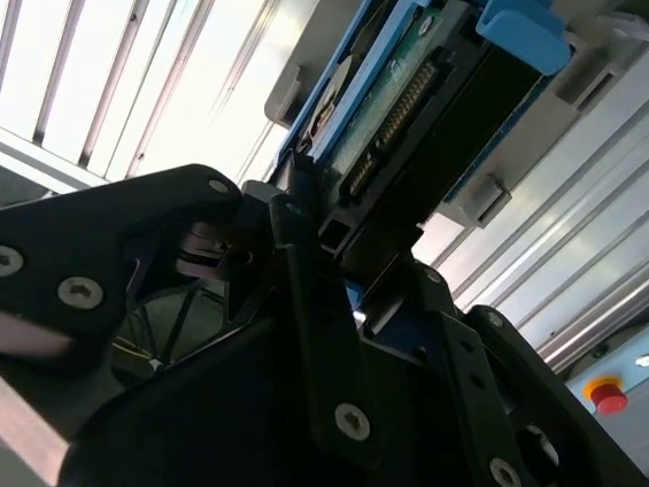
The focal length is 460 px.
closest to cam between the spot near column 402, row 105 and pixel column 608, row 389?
the spot near column 402, row 105
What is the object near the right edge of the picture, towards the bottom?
It is a red push button with a yellow-orange base, which looks like an emergency stop.
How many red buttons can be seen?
Just one.
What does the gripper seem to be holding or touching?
It seems to be holding a dark device with blue edges and a metal connector on a green board.
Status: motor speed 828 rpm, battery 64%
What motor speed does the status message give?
828 rpm
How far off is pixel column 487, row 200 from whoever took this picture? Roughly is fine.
approximately 36 cm
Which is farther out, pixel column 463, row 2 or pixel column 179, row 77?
pixel column 179, row 77
